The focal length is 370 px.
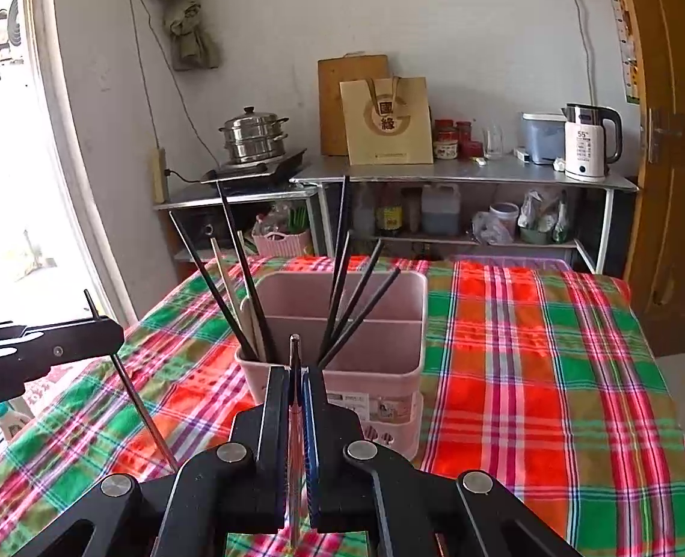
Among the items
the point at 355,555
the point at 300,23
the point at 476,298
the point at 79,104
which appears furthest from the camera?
the point at 300,23

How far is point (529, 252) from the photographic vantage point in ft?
4.515

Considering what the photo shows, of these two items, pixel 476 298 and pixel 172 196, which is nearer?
pixel 476 298

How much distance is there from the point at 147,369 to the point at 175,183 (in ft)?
4.231

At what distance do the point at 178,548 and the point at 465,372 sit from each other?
1.247 feet

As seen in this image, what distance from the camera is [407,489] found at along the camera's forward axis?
64mm

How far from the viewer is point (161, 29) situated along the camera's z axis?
1.250m

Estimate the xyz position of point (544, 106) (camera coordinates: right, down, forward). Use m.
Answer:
(0.854, -0.697, 1.240)

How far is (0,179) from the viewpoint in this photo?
82.07 inches

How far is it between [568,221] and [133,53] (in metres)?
1.912

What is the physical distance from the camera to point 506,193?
4.730ft

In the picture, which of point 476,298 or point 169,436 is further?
point 476,298

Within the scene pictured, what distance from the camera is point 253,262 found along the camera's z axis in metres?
0.691

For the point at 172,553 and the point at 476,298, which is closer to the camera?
the point at 172,553

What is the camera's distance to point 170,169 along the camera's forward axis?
143.8 centimetres

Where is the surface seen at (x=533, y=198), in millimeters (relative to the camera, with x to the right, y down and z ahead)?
(744, -304, 1275)

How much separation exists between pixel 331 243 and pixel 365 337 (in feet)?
3.511

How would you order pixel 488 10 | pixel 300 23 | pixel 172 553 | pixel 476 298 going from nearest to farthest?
pixel 172 553
pixel 476 298
pixel 488 10
pixel 300 23

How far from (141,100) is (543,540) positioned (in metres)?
1.668

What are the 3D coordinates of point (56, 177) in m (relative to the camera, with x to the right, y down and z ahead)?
(-1.072, -0.399, 1.061)

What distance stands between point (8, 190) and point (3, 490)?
11.464 feet

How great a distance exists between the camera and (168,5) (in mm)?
1242

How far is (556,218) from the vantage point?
1.306 m
